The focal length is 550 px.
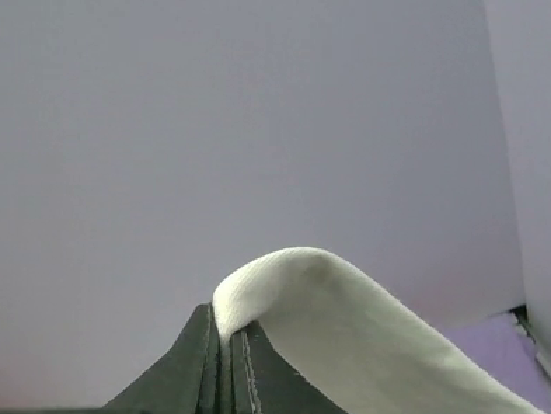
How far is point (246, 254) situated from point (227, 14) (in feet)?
1.091

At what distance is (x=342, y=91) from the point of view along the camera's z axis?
0.724 m

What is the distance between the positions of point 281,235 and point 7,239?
15.39 inches

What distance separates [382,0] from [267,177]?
0.258 m

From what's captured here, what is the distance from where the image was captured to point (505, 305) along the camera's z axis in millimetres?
920

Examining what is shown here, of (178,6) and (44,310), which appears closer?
(178,6)

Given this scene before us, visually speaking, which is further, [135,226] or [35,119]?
[135,226]

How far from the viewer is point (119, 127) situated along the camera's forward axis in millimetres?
704

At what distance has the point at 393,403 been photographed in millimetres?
158

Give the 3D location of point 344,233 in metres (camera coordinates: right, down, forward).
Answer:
(0.099, 0.040, 0.820)

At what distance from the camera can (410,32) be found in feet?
2.306

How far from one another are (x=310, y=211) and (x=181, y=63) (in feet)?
0.885

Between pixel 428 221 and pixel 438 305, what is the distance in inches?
6.35

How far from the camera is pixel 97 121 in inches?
27.46

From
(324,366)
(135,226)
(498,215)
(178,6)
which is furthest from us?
(498,215)

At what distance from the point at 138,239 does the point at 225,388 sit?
2.343 feet

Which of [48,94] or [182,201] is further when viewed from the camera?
[182,201]

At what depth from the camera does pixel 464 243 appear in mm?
853

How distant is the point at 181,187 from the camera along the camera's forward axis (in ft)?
2.473

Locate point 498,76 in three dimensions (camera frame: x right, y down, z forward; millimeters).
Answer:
(281, -164, 735)

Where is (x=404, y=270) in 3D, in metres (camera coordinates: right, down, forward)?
(0.197, 0.098, 0.863)

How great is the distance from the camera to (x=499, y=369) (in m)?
0.741

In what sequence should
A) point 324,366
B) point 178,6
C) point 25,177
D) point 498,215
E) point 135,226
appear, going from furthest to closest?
point 498,215, point 135,226, point 25,177, point 178,6, point 324,366
